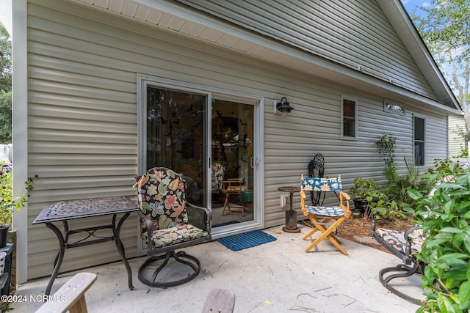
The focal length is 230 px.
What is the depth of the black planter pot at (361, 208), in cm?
466.8
